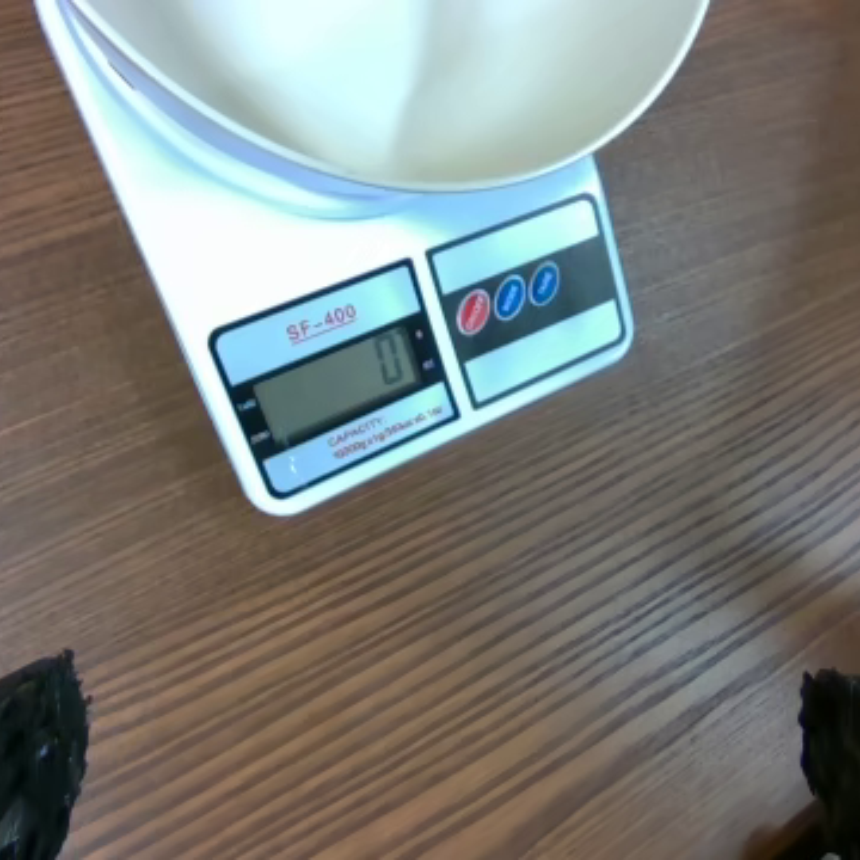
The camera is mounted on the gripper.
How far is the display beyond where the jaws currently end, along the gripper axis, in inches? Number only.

5.9

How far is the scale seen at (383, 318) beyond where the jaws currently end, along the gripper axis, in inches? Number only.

6.4

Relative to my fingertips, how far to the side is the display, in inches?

1.6 to the left

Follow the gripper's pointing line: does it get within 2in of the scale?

Yep.

